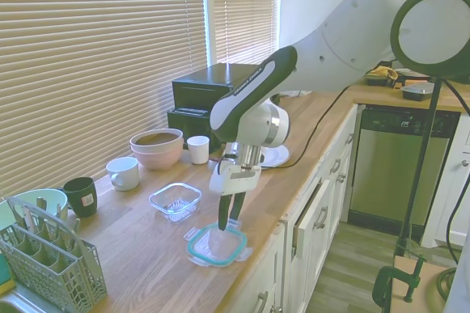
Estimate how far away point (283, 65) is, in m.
0.529
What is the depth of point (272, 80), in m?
0.547
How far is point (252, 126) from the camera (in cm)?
66.2
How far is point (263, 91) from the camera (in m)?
0.567
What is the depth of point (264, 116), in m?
0.671
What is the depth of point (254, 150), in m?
0.779
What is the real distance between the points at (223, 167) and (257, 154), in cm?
10.8
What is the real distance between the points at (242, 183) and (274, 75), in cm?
34.3
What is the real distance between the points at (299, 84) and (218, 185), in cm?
30.1
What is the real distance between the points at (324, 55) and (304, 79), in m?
0.049
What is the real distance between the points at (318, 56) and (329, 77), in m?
0.038
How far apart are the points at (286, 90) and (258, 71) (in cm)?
6.4
